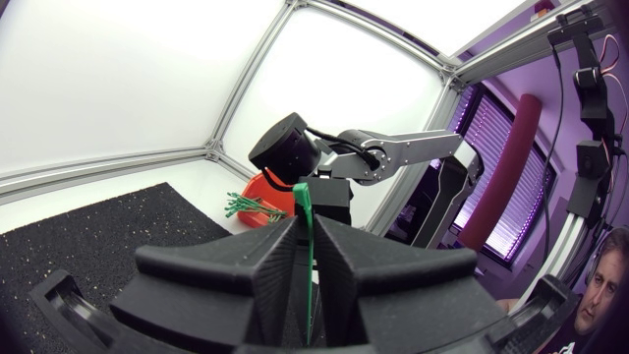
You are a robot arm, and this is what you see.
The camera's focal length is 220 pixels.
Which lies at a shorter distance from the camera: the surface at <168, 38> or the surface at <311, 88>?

The surface at <168, 38>.

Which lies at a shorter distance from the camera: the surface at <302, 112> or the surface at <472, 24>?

The surface at <472, 24>.

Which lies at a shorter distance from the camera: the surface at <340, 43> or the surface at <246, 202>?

The surface at <246, 202>.

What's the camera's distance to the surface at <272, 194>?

74.1 cm.

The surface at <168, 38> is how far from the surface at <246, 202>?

44.9 cm.

